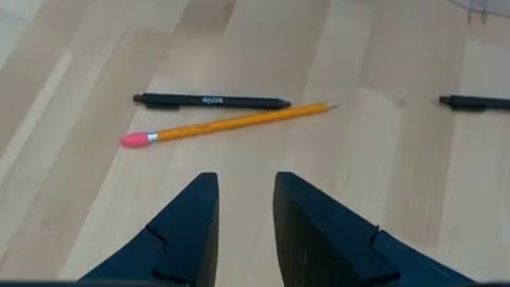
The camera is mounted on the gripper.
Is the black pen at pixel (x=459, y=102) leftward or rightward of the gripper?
Right.
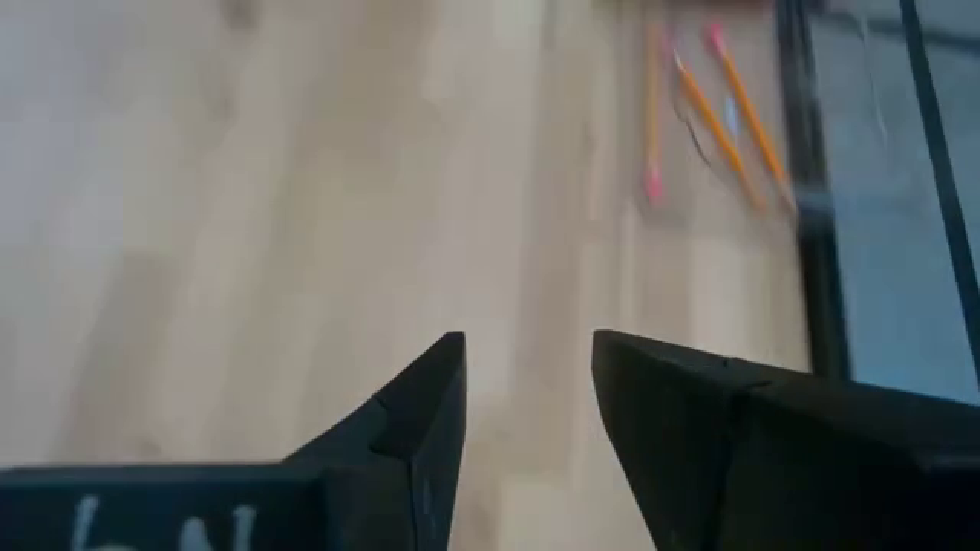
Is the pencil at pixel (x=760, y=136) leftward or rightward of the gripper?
Right.
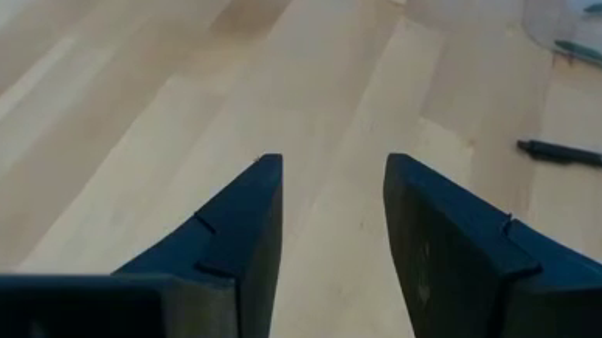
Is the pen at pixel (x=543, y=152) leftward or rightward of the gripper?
Right.
